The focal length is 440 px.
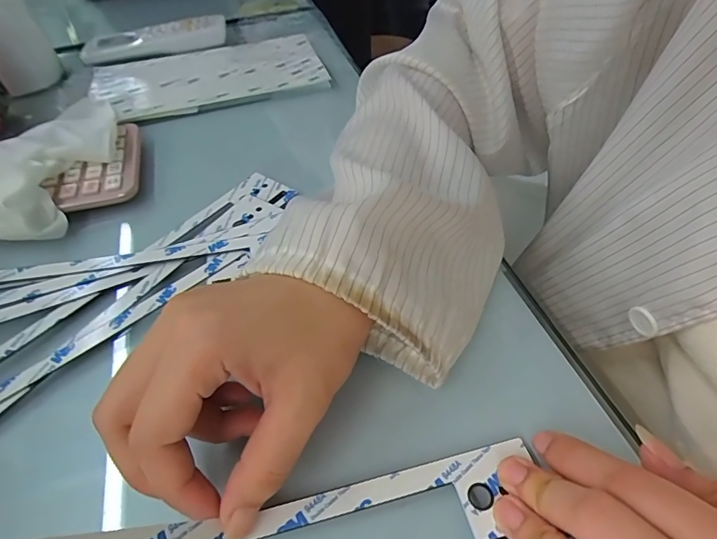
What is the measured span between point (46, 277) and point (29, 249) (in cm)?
5.5

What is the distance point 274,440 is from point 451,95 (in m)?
0.226

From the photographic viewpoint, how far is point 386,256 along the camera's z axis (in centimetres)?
19.7

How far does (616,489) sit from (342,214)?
14.4 centimetres

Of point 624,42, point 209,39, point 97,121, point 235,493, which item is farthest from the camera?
point 209,39

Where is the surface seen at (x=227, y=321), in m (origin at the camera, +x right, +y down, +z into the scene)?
(-0.048, 0.019, 0.163)

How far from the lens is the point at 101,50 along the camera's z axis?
49.3cm

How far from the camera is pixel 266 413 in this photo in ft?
0.575

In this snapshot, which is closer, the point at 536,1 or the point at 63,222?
the point at 536,1

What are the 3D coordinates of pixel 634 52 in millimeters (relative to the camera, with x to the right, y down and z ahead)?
(147, -115, 237)

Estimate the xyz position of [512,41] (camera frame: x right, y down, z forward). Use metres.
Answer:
(0.092, -0.136, 0.264)

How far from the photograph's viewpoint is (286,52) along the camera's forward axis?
19.30 inches

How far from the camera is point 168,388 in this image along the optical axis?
0.518 feet

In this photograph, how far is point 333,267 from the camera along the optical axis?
0.612 ft

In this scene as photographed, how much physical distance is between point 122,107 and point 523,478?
455mm

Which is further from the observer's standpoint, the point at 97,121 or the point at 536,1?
the point at 97,121

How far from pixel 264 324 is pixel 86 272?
176 mm

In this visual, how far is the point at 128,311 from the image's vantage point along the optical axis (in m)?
0.259

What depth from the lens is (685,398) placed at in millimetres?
243

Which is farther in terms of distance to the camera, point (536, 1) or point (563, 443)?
point (536, 1)

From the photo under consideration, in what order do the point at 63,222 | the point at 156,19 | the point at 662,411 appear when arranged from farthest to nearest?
1. the point at 156,19
2. the point at 63,222
3. the point at 662,411

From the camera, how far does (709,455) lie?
22.4cm

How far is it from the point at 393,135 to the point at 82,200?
23.1 centimetres
